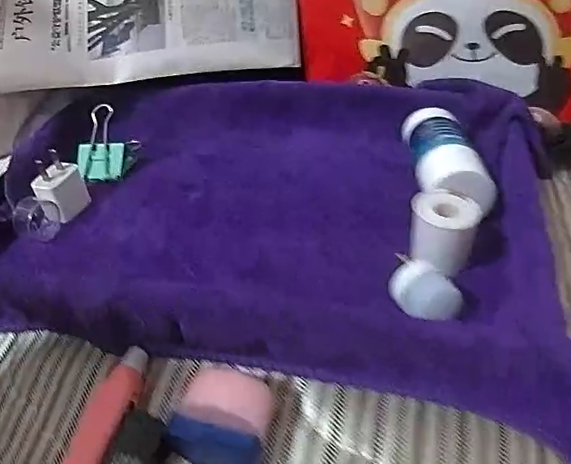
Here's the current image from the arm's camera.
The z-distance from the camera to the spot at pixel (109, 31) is 33.8 cm.
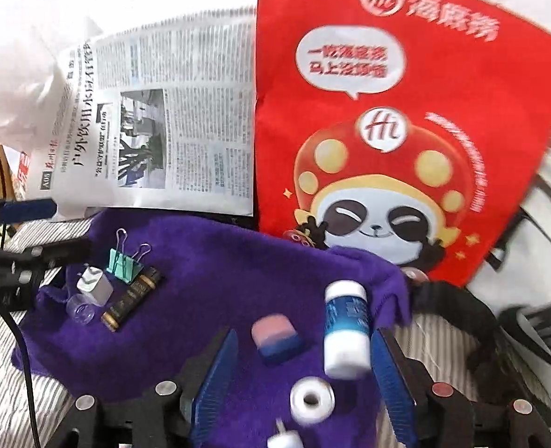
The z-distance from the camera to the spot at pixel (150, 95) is 23.9 cm.
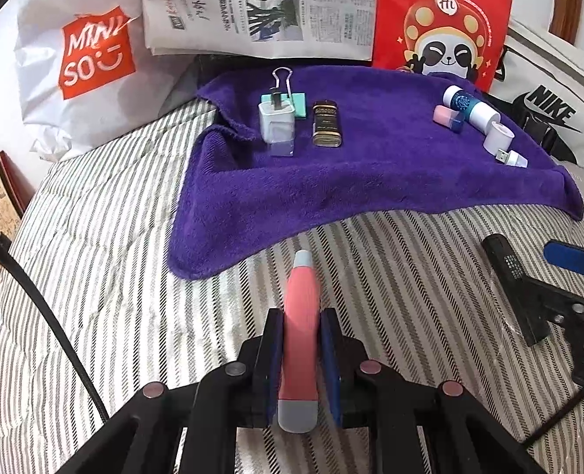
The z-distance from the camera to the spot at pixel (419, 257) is 14.7 cm.
